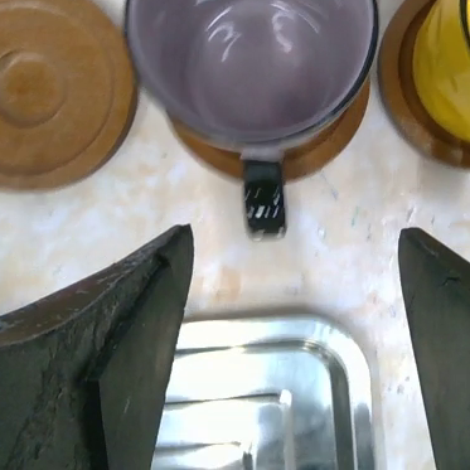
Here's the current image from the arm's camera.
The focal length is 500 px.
- fingertips—the metal tray at (267,393) distance? Tell me briefly.
- Measured at the fingertips, my distance to the metal tray at (267,393) is 14.5 centimetres.
- fingertips—the brown wooden coaster at (27,92) distance? Tell me briefly.
- Measured at the fingertips, my distance to the brown wooden coaster at (27,92) is 18.3 centimetres.
- fingertips—the grey cup at (253,15) distance? Tell me briefly.
- Measured at the fingertips, my distance to the grey cup at (253,15) is 14.2 centimetres.
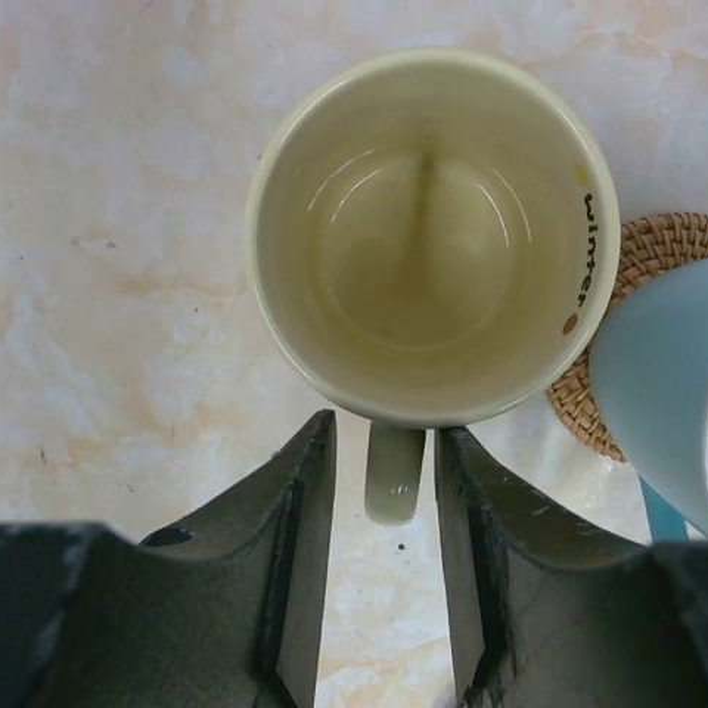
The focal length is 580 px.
- fingertips—the coaster at (658,244) distance? Tell me briefly.
- Measured at the fingertips, my distance to the coaster at (658,244) is 13.5 centimetres.
- fingertips—the cream-yellow cup at (435,232) distance? Tell me briefly.
- Measured at the fingertips, my distance to the cream-yellow cup at (435,232) is 5.8 centimetres.
